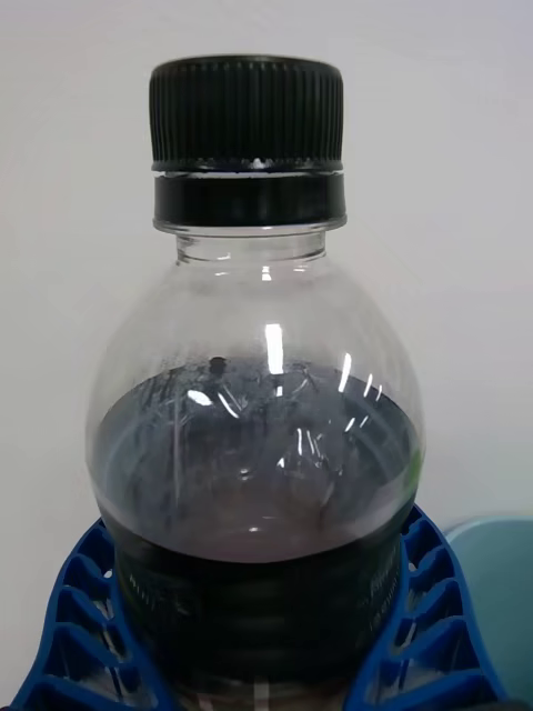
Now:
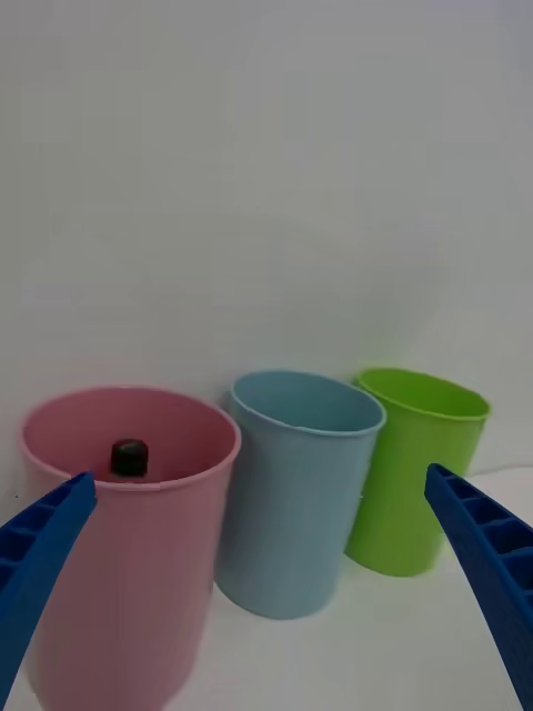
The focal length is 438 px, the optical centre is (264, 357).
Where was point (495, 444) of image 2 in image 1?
out of view
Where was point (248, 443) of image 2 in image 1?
out of view
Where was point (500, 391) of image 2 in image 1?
out of view
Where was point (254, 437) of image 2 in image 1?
out of view
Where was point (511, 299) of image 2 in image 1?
out of view
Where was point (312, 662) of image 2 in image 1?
out of view
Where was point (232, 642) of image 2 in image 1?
out of view
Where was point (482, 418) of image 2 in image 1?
out of view
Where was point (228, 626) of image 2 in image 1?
out of view
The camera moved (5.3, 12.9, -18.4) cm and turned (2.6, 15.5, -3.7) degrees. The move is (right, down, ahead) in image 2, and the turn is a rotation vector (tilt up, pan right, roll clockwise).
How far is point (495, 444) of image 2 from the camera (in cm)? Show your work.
Match in image 1: out of view, so can't triangulate
Estimated depth ≈ 81.8 cm
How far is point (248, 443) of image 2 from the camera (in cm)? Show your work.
Match in image 1: out of view, so can't triangulate
Estimated depth ≈ 41.3 cm
